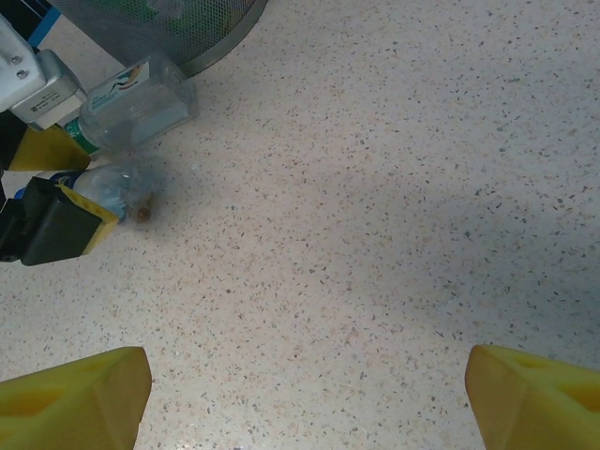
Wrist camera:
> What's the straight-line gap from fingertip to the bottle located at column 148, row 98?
~333mm
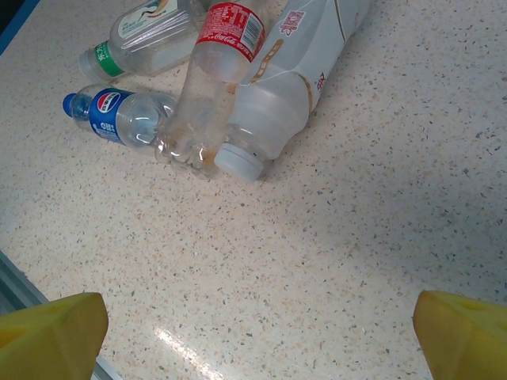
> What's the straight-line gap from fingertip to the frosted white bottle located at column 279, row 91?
~186mm
